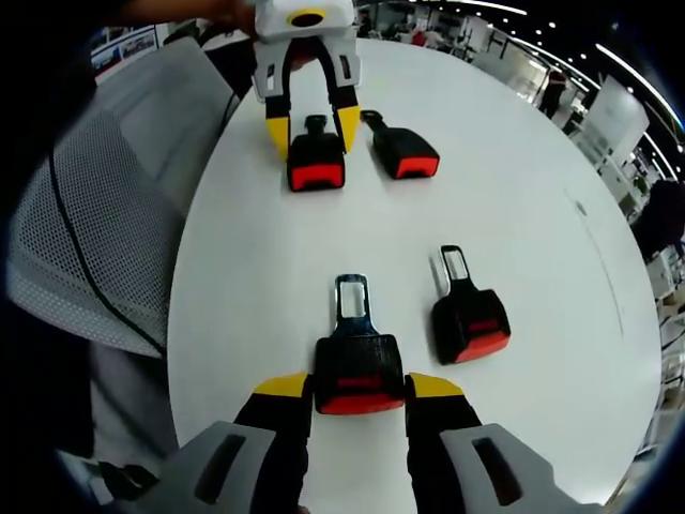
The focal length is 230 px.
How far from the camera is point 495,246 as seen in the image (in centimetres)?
19.1

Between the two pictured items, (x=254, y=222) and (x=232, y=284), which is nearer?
(x=232, y=284)

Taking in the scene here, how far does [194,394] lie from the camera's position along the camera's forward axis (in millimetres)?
117

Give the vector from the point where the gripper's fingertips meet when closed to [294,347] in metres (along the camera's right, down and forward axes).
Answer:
(-0.041, -0.008, 0.016)

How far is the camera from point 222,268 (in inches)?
6.40

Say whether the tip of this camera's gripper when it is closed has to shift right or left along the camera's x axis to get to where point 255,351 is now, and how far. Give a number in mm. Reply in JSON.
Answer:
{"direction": "left", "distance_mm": 68}

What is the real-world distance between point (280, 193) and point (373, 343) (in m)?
0.157

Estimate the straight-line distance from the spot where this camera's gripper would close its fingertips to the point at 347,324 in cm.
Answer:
2.9

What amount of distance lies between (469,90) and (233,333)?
78.3cm

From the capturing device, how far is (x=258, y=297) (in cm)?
15.5

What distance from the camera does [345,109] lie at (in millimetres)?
179

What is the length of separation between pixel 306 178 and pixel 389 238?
3.46 inches

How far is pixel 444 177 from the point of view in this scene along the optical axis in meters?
0.228

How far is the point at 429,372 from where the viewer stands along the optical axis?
0.457ft

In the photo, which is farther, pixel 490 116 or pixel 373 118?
pixel 490 116

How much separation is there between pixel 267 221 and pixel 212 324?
9.7 cm

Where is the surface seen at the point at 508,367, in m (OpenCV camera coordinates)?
(0.131, 0.083, 0.139)

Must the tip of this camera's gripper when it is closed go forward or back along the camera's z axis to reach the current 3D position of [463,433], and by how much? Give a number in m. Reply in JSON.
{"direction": "back", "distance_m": 0.073}

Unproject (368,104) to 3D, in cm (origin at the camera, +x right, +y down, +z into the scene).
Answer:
(3.1, -26.5, 30.3)

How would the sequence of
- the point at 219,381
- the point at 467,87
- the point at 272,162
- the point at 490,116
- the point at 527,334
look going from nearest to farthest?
the point at 219,381, the point at 527,334, the point at 272,162, the point at 490,116, the point at 467,87

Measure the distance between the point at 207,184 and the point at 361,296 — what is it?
0.203m

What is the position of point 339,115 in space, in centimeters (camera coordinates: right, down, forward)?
(-0.9, -14.3, 18.1)

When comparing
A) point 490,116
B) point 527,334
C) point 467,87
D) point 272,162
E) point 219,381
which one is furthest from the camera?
point 467,87

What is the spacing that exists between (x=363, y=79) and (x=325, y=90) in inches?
4.69

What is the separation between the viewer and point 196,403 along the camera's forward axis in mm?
114

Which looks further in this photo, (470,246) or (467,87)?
(467,87)

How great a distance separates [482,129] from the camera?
31.5 cm
